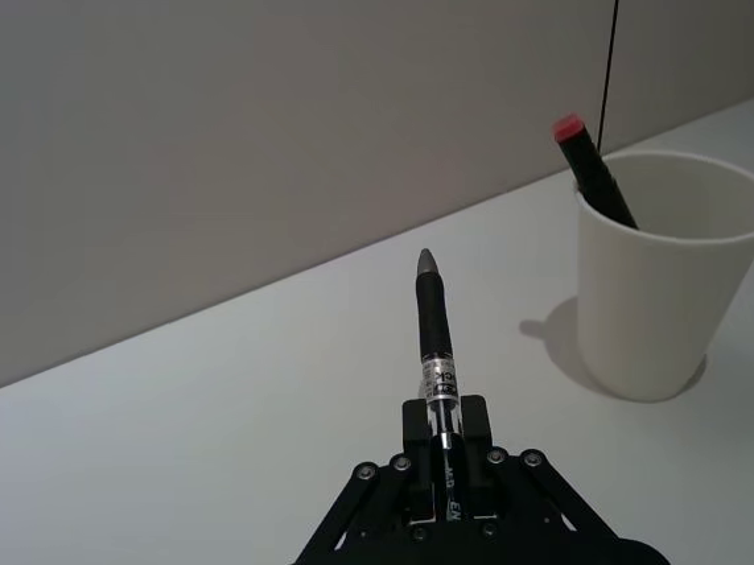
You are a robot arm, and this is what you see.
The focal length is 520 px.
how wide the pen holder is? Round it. 8 cm
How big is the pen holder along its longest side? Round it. 12 cm
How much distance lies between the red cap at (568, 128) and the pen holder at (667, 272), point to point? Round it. 7 cm
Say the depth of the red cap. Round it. 22 cm
